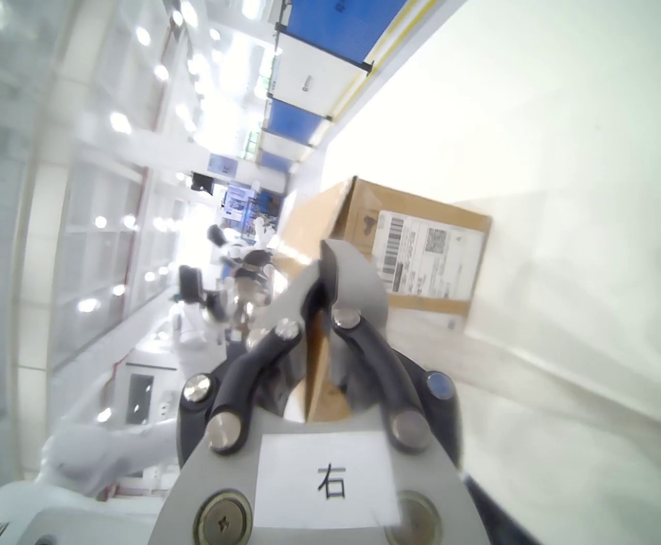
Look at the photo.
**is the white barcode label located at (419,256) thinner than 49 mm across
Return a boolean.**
False

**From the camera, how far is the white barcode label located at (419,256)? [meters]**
0.240 m.

